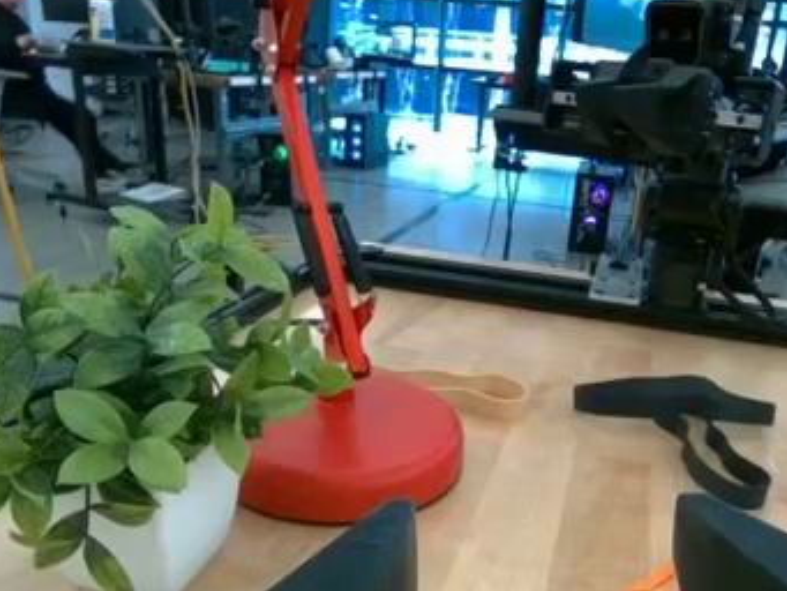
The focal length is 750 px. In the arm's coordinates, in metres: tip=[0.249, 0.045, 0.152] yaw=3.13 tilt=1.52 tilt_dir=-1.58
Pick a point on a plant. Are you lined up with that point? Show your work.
Plant: at (109, 405)
Spot straight below the gripper: below the image
Gap right in the image ≈ -0.132 m
Gap up in the image ≈ 0.139 m
Image right, in the arm's axes = (cos(yaw), sin(yaw)) = (cos(3.13), sin(3.13)) = (-1.000, 0.012)
Image up, in the arm's axes = (-sin(yaw), cos(yaw)) = (-0.012, -1.000)
Move = gap right × image right + gap up × image up = -0.132 × (-1.000, 0.012) + 0.139 × (-0.012, -1.000) = (0.130, -0.141) m
New position = tip + move = (0.249, 0.045) + (0.130, -0.141) = (0.379, -0.096) m
Distance to move = √(0.130² + (-0.141)²) = 0.192 m
Lined up (within 0.02 m)? 0.192 ≥ 0.02, so no
